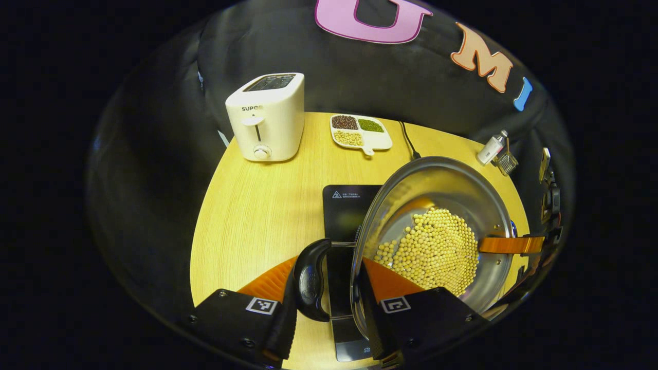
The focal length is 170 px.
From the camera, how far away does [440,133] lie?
437mm

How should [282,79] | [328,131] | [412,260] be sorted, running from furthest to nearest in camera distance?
[328,131], [282,79], [412,260]

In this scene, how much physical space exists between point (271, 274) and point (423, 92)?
1.675 feet

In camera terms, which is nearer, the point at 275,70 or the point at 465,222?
the point at 465,222

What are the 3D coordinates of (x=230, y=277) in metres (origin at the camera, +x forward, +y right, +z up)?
(0.170, -0.140, -0.143)

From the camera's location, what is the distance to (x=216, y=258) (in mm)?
181

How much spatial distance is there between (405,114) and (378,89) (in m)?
0.13

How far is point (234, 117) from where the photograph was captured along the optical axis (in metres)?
0.20

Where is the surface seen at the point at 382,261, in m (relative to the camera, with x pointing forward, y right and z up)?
(0.169, 0.063, -0.098)

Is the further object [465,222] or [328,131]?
[328,131]

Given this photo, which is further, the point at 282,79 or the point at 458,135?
the point at 458,135

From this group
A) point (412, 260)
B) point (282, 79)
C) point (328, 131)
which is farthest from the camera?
point (328, 131)

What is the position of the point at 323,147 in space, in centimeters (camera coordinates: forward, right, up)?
(33.6, -1.2, 9.9)

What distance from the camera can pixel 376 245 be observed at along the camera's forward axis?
0.579ft

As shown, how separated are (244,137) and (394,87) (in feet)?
1.23

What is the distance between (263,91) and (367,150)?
235 millimetres

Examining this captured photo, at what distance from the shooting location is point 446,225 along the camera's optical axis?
194 millimetres

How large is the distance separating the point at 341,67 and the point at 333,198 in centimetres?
34.2

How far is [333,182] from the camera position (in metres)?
0.28

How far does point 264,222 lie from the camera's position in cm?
22.7

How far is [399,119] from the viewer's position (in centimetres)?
42.8

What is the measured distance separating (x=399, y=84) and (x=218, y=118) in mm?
536

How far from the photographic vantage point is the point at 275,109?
0.655ft
